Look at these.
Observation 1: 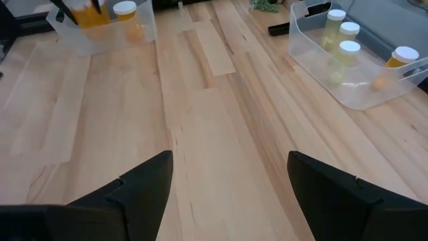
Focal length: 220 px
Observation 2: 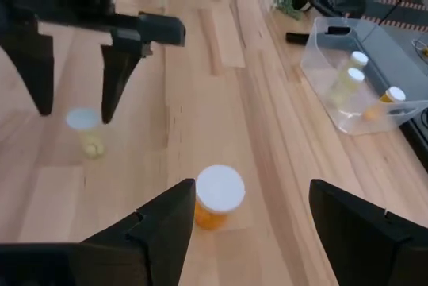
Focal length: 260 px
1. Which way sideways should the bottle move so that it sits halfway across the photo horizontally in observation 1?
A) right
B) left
B)
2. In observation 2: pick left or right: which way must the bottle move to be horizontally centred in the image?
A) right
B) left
B)
